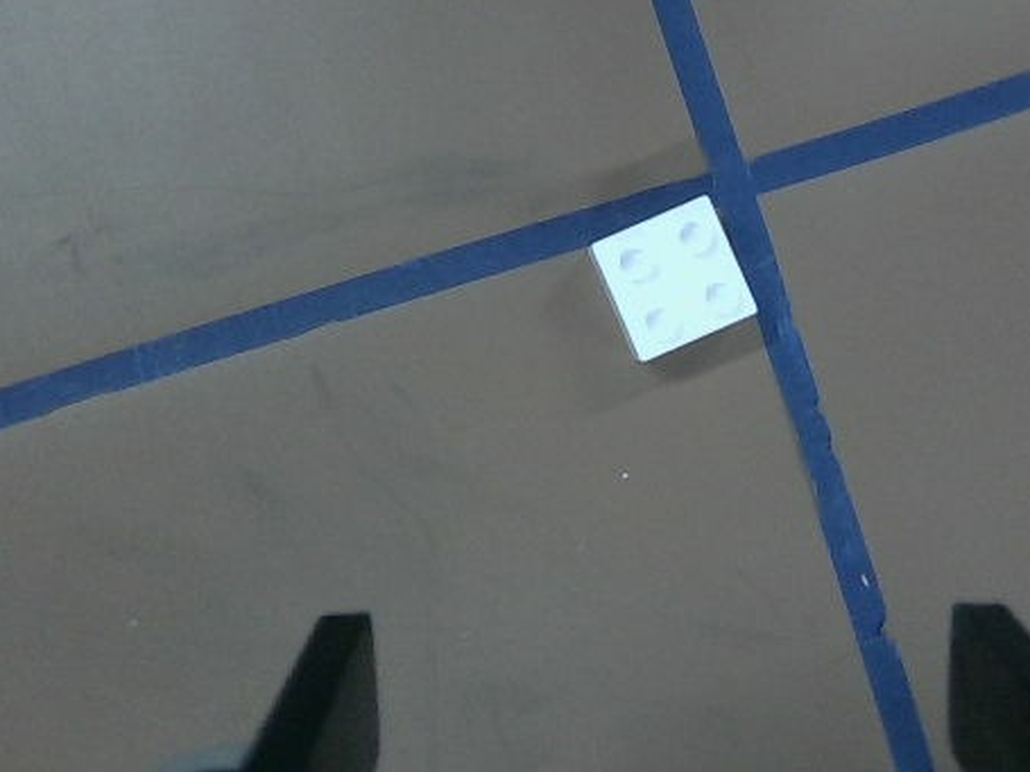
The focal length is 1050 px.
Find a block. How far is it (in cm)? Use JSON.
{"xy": [673, 277], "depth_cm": 26.0}
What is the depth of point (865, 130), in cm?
28.3
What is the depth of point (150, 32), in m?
0.276
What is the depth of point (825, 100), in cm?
28.3
